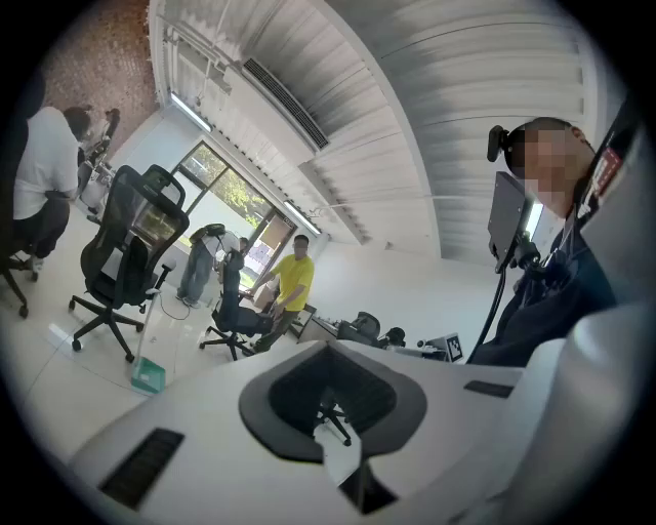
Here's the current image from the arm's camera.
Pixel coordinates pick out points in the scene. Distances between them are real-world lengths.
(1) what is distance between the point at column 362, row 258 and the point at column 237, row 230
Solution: About 181.9 inches apart.
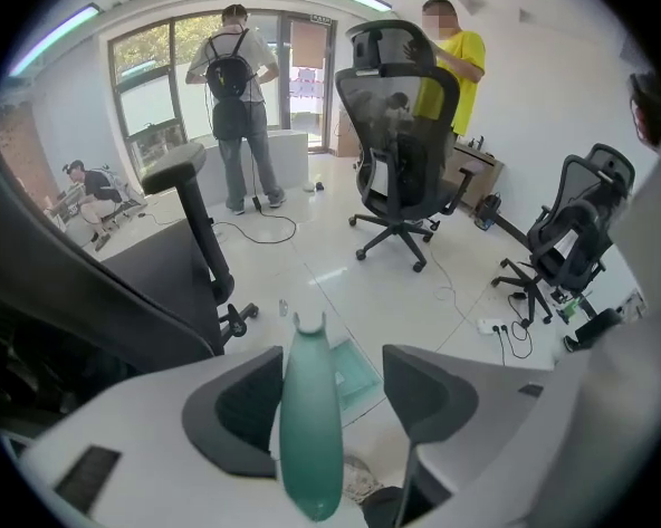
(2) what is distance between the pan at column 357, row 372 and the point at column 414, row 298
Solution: About 28.9 inches apart.
